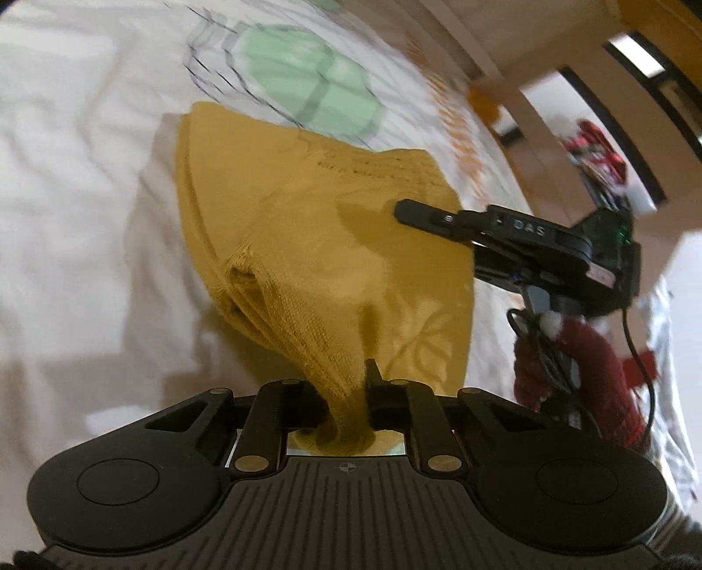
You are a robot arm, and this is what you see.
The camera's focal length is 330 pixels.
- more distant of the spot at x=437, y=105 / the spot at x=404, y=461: The spot at x=437, y=105.
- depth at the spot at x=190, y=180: 143 mm.
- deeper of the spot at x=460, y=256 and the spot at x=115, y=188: The spot at x=460, y=256.
